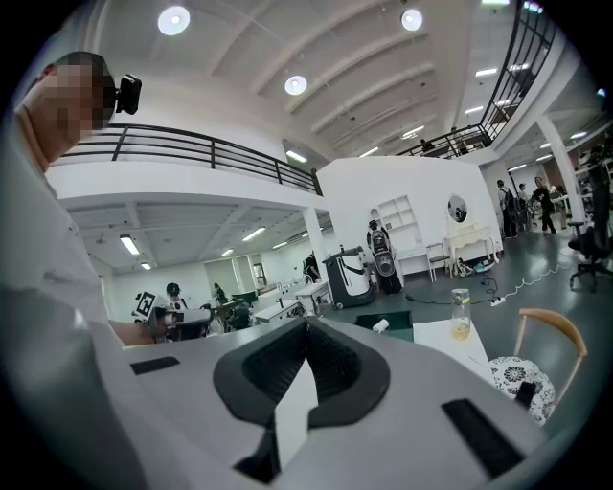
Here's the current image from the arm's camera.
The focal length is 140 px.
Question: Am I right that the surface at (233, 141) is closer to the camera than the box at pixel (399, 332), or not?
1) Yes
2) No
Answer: 2) No

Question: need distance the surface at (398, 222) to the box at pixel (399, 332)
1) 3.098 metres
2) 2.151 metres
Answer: 1) 3.098 metres

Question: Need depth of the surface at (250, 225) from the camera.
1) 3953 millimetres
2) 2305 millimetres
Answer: 1) 3953 millimetres

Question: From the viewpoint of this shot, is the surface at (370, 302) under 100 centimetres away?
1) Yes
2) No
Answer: 2) No

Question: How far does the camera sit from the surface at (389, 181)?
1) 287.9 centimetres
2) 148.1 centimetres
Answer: 1) 287.9 centimetres

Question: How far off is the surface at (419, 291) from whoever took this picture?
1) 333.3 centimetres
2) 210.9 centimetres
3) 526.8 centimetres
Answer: 2) 210.9 centimetres

